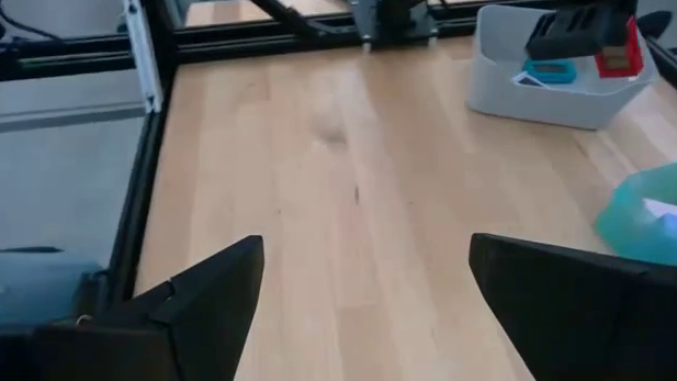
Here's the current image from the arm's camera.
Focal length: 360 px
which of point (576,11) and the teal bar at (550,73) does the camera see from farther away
the teal bar at (550,73)

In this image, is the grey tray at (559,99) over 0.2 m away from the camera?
yes

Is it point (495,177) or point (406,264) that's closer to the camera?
point (406,264)

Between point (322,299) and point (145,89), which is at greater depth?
point (145,89)

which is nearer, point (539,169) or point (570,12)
point (570,12)

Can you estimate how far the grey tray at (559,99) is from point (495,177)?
0.126 m

